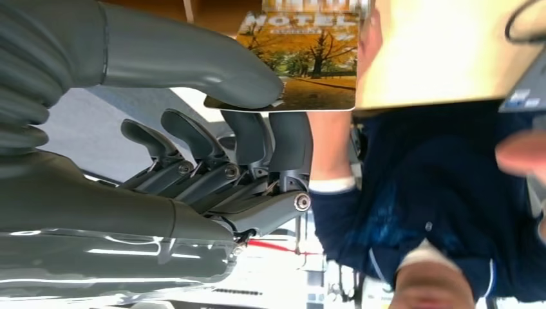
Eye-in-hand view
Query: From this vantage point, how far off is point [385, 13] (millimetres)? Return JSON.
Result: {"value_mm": 327}
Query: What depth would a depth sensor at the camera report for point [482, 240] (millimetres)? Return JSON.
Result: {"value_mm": 507}
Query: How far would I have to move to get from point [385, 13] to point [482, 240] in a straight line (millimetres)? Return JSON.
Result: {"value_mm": 436}
